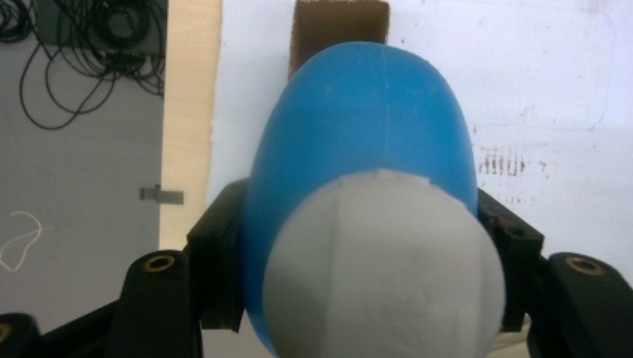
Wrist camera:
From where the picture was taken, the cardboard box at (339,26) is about 369 mm away.
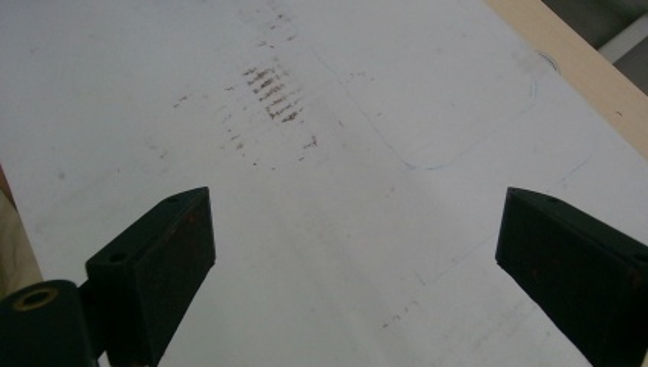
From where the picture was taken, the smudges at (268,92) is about 326 mm away.
